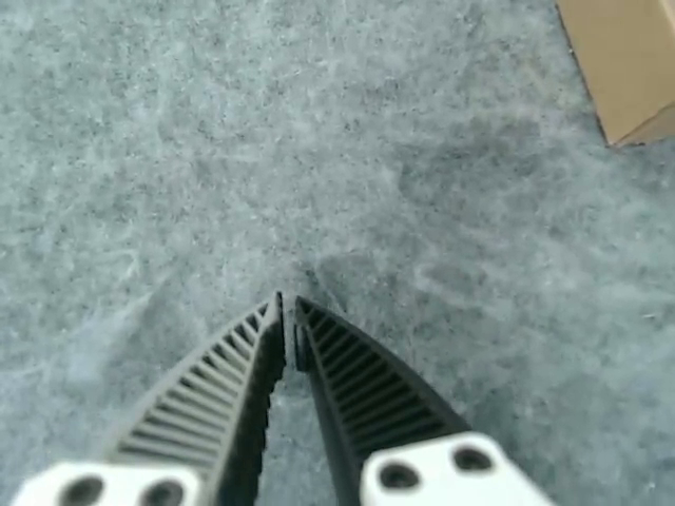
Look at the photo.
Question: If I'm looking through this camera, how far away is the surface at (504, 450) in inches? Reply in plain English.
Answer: Around 5.2 inches.

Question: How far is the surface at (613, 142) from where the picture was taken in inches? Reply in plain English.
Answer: Maybe 5.8 inches.

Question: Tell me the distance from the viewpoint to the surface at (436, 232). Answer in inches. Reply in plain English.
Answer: It's 5.6 inches away.

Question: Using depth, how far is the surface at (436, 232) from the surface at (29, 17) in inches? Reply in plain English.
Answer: Around 5.9 inches, point to point.

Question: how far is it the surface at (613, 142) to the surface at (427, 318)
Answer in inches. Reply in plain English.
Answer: approx 3.1 inches

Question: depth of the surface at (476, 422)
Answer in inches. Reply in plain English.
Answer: The camera is 5.3 inches from the surface at (476, 422).

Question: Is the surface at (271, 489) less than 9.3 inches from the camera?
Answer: yep

